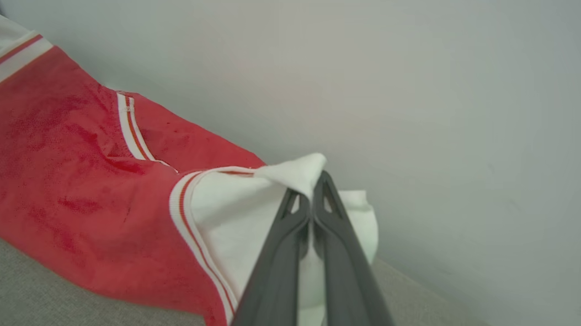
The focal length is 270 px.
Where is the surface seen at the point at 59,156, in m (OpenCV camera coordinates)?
(-0.223, -0.006, 0.266)

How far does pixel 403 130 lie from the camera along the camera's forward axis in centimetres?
35.8

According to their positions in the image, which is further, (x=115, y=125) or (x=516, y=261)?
(x=516, y=261)

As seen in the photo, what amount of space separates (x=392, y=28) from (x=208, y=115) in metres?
0.33

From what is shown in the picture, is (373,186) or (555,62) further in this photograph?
(373,186)

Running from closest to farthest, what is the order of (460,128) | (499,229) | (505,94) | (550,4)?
(550,4) → (505,94) → (460,128) → (499,229)

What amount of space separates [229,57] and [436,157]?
333mm

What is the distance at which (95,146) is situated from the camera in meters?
0.28

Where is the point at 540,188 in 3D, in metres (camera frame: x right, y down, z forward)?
(0.331, 0.034, 0.325)

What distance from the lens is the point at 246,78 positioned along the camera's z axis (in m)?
0.41

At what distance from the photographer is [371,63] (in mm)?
327

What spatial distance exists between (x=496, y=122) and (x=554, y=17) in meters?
0.12

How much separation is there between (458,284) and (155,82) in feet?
2.08

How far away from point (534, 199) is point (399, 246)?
0.21 m

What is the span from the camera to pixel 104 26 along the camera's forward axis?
1.547ft

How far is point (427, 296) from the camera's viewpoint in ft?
0.94

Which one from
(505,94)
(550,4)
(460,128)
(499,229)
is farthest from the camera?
(499,229)

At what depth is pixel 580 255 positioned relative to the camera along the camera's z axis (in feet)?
1.14

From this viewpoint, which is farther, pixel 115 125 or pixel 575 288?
pixel 575 288

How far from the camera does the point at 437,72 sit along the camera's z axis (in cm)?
30.2

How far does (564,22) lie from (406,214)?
0.31 m

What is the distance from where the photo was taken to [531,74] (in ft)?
0.87

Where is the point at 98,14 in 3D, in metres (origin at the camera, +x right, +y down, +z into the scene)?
(-0.326, -0.254, 0.461)
